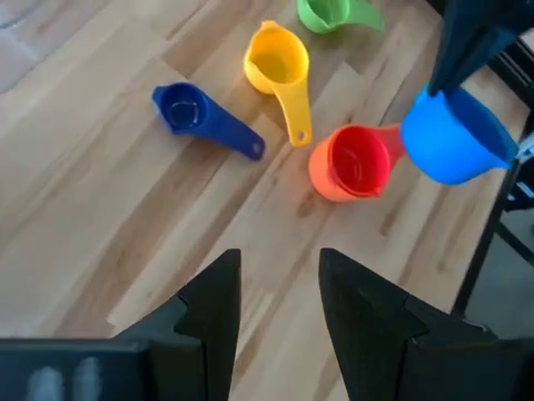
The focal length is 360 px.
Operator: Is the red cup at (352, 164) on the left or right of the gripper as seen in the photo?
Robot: right
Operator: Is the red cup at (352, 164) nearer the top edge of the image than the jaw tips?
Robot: yes
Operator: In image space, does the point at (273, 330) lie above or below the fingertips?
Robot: below
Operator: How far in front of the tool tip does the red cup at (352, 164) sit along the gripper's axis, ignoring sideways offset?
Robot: around 0.330 metres
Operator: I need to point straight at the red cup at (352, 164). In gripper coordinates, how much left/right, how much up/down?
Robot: 0.110 metres right, then 0.048 metres down
